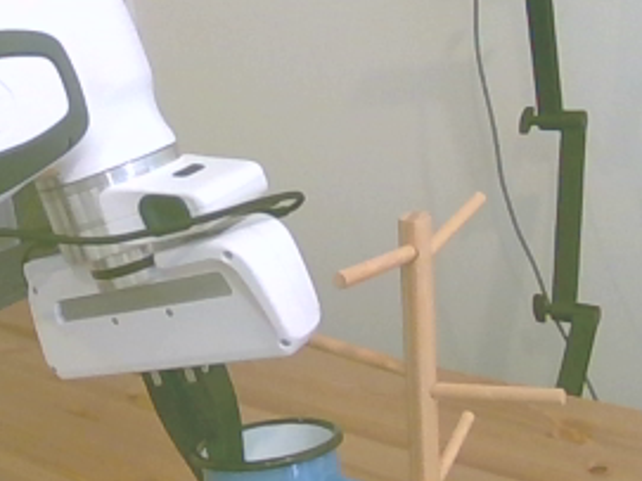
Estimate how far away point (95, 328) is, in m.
0.578
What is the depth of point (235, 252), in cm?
48.8
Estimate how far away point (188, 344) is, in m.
0.536
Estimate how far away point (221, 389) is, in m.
0.557
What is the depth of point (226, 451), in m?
0.558
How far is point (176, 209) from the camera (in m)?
0.492
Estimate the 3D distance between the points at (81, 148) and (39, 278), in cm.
12.4
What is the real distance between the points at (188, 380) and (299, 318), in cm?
9.5
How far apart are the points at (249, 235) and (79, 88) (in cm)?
11.9
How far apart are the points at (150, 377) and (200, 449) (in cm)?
5.2
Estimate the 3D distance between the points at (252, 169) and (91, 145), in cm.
9.0
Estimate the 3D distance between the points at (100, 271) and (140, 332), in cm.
4.5
